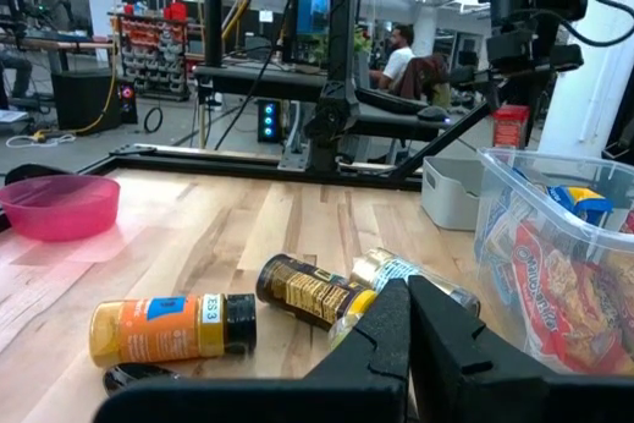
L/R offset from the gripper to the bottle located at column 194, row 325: left 13.5 centimetres
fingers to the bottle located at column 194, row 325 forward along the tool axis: 14.4 centimetres
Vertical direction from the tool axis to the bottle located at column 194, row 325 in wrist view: down
